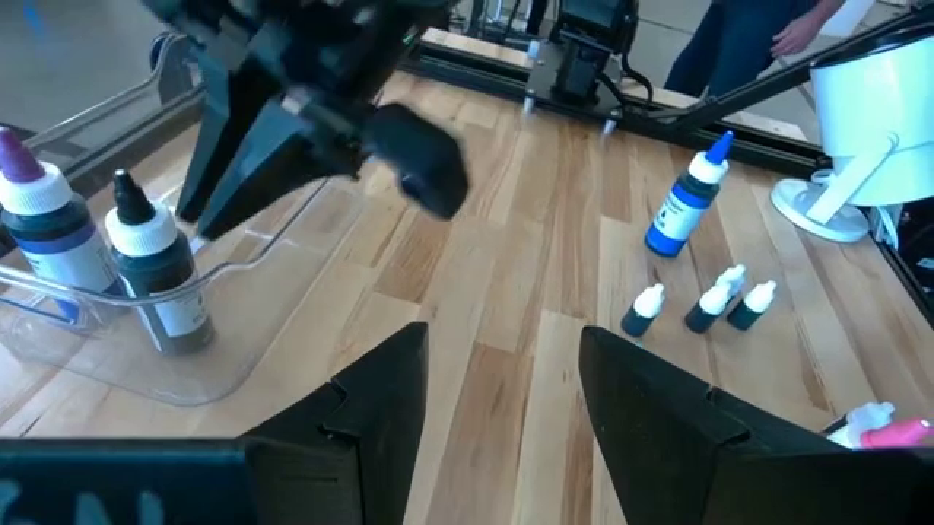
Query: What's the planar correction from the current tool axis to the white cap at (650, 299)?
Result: 120 mm right, then 84 mm down
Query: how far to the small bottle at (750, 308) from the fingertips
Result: approx. 343 mm
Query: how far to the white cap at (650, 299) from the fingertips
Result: approx. 262 mm
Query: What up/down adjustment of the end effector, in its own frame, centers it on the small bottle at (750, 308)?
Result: 104 mm down
